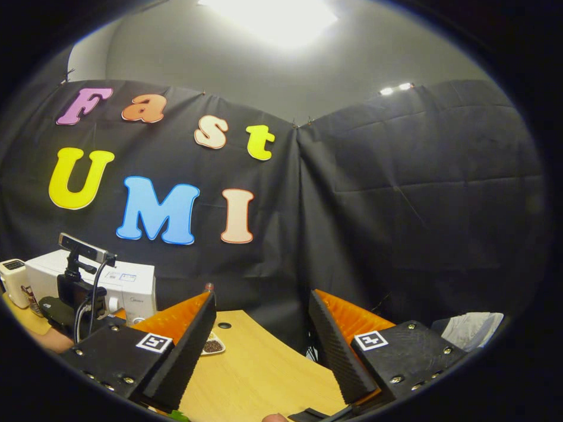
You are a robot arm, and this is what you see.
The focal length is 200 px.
measured depth of the microwave seen at [128, 282] ... 34 cm.
measured depth of the point at [114, 181] ... 55 cm.
measured depth of the point at [256, 132] ... 105 cm.
measured depth of the point at [179, 110] ... 77 cm.
